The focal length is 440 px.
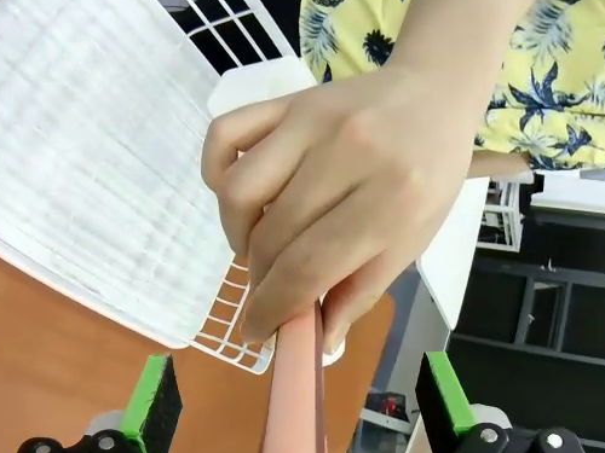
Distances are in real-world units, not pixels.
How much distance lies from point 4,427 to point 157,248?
0.262m

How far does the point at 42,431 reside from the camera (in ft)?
1.178

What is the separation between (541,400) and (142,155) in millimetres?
4742

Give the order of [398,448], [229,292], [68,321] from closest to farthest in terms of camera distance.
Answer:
1. [68,321]
2. [229,292]
3. [398,448]

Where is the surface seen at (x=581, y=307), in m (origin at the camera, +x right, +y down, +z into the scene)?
(3.109, 0.872, 4.144)

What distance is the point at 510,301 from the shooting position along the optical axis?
4.630 m

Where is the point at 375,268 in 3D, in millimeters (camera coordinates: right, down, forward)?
(30, 17, 179)

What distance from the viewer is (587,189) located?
4.469m

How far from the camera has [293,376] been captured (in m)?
0.126

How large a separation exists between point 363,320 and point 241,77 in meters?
0.656

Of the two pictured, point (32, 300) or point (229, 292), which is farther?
point (229, 292)

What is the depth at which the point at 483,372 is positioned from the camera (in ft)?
14.330

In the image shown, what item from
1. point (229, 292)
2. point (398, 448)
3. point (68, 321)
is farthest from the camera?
point (398, 448)

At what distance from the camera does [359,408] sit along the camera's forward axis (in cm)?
99.0

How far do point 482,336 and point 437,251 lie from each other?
13.004 feet

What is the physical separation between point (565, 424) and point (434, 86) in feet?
15.725

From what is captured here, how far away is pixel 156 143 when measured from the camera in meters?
0.466

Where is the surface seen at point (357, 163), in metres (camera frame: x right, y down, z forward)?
(0.021, -0.024, 0.166)

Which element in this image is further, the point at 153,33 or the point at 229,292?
the point at 229,292

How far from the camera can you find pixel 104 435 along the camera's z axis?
0.092 m

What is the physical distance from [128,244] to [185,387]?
210mm

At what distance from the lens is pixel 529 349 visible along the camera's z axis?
166.65 inches

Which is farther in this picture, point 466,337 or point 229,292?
point 466,337
